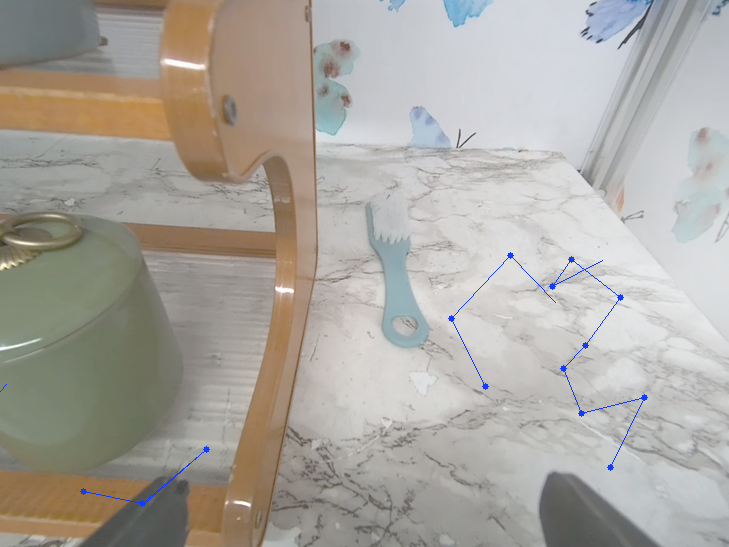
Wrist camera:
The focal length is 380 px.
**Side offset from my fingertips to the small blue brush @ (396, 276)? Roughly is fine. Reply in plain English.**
The lateral move that lines the hand up with the small blue brush @ (396, 276) is 30 millimeters to the right.

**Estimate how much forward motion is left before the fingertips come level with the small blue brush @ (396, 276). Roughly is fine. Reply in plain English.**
The along-axis distance from the fingertips to the small blue brush @ (396, 276) works out to 198 millimeters.

